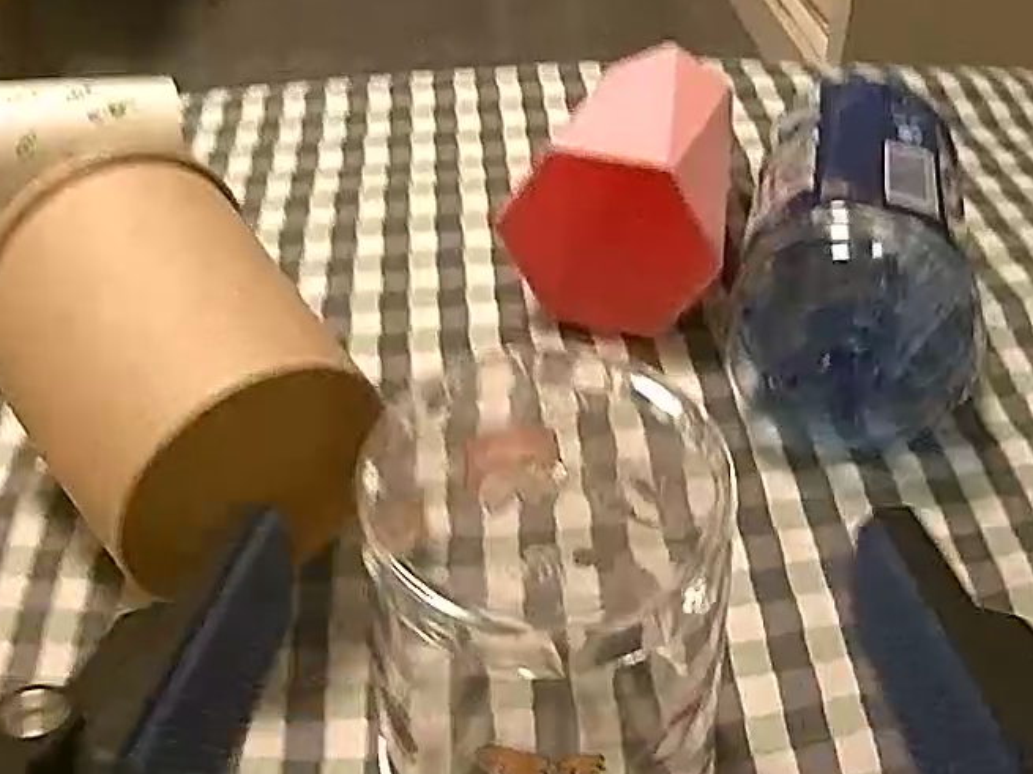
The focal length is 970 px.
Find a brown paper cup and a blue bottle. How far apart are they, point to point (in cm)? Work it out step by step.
Brown paper cup: at (153, 353), depth ≈ 19.1 cm
Blue bottle: at (855, 303), depth ≈ 24.3 cm
Offset across the image ≈ 16.1 cm
Depth offset = 24.3 − 19.1 = 5.2 cm
Straight-line distance = √(offset across the image² + depth offset²) = √(16.1² + 5.2²) = 16.9 cm
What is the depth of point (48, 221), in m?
0.215
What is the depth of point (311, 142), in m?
0.394
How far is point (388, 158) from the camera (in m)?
0.386
